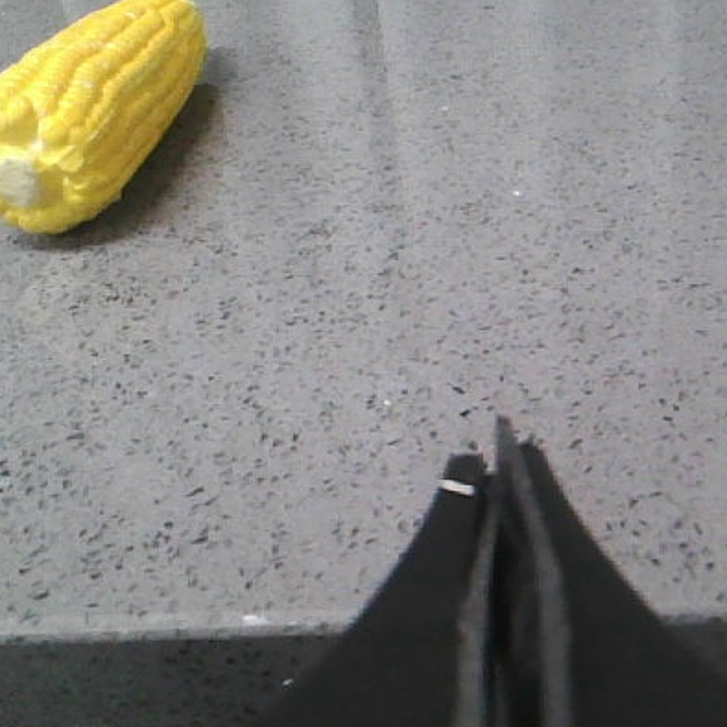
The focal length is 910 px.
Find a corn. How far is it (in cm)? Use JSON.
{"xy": [52, 137], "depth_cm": 27.4}
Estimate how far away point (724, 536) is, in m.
0.181
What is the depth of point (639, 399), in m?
0.216
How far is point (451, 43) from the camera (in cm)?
43.7
